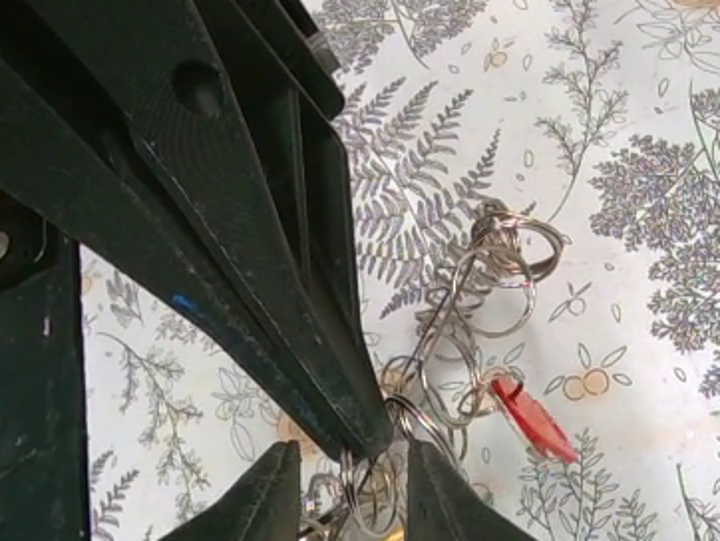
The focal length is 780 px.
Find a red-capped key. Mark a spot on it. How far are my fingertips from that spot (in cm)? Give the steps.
Where the fingertips would meet: pixel (351, 461), depth ≈ 14.9 cm
Red-capped key: pixel (524, 410), depth ≈ 28.4 cm
Ahead = object depth - fingertip depth = 28.4 - 14.9 = 13.5 cm
Right of the fingertips ≈ 6.1 cm
Down from the fingertips ≈ -0.1 cm
Straight-line distance = √(ahead² + right² + down²) = √(13.5² + 6.1² + (-0.1)²) = 14.8 cm
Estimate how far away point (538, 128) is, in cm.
33.1
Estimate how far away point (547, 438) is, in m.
0.274
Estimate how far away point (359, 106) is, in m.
0.379
